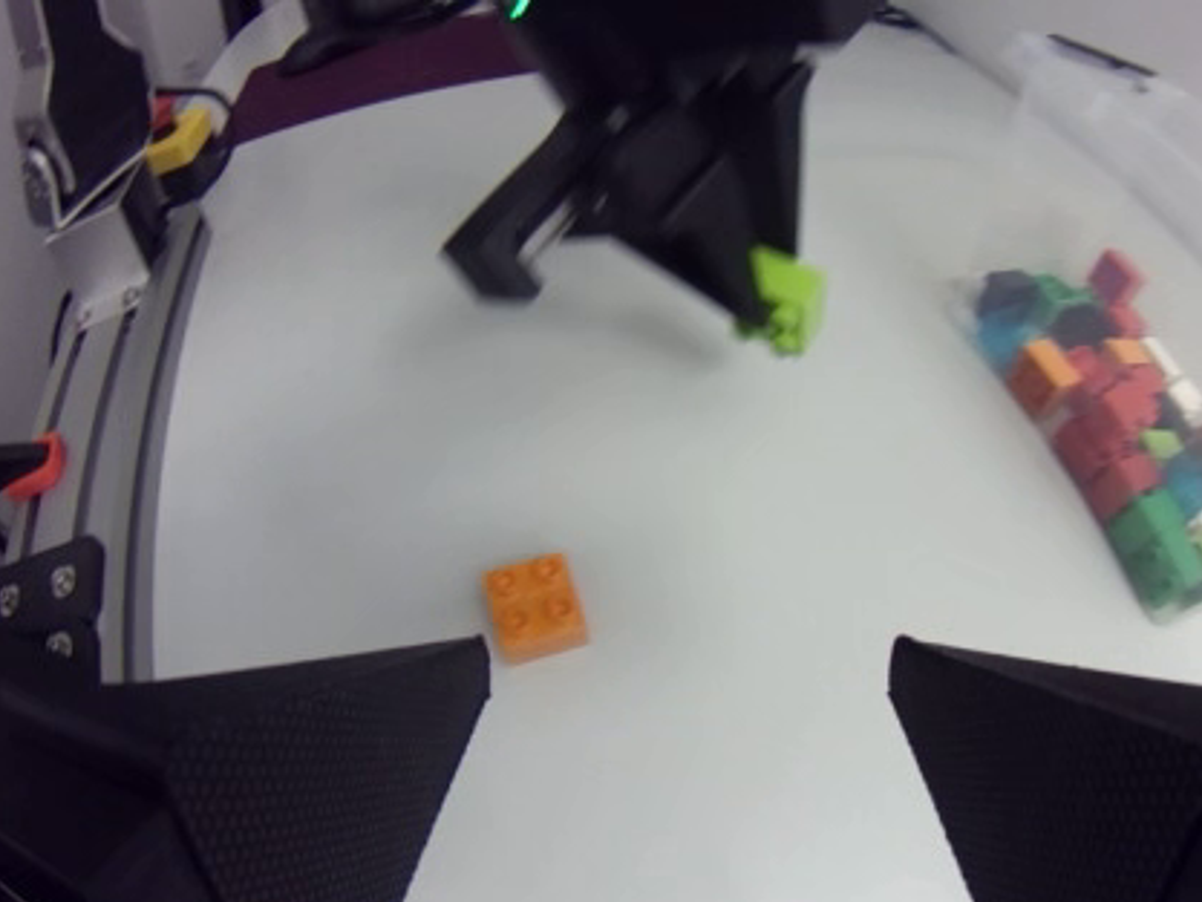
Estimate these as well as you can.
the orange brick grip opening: 1.4 in
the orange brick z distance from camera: 8.9 in
